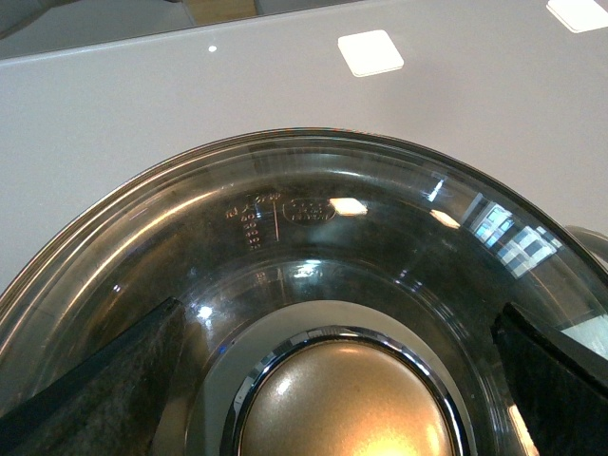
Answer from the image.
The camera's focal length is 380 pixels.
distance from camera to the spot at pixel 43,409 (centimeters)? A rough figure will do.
About 6 centimeters from the camera.
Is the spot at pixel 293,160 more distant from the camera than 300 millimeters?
No
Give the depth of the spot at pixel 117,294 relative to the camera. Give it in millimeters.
About 157 millimeters.
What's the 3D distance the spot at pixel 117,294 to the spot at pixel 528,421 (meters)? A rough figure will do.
It's about 0.15 meters.
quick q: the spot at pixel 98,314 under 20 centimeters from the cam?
Yes
